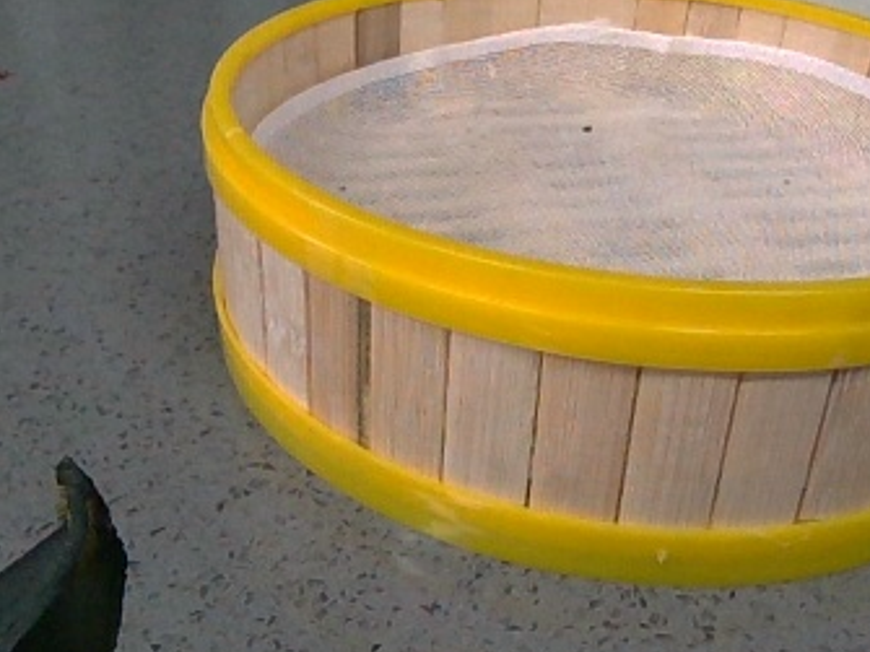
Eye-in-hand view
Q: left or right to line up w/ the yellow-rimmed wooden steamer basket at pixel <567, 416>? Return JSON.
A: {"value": "right"}
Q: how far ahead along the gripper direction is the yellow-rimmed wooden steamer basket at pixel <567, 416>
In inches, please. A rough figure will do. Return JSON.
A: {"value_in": 3}
